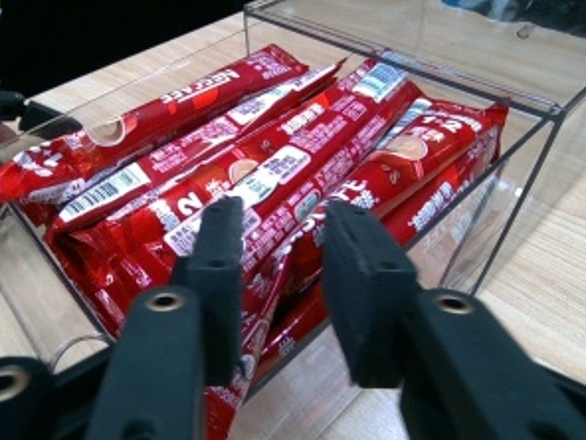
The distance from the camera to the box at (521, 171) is 16.3cm.
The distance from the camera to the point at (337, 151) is 14.6cm.
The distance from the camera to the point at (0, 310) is 22.9cm.
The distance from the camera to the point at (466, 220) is 16.0cm.
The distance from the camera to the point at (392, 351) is 8.0cm.
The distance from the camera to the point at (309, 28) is 20.2cm.
